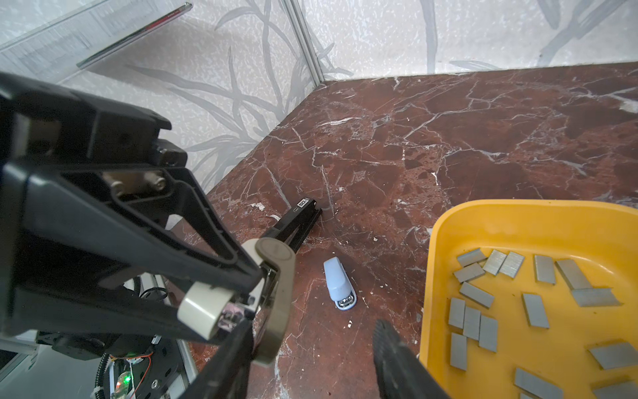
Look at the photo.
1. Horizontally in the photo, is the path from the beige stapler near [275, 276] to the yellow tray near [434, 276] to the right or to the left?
right
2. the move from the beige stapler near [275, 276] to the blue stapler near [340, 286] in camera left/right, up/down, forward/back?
2.1 inches right, then 2.3 inches down, then 5.9 inches forward
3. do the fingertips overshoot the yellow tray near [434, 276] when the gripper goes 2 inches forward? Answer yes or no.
no
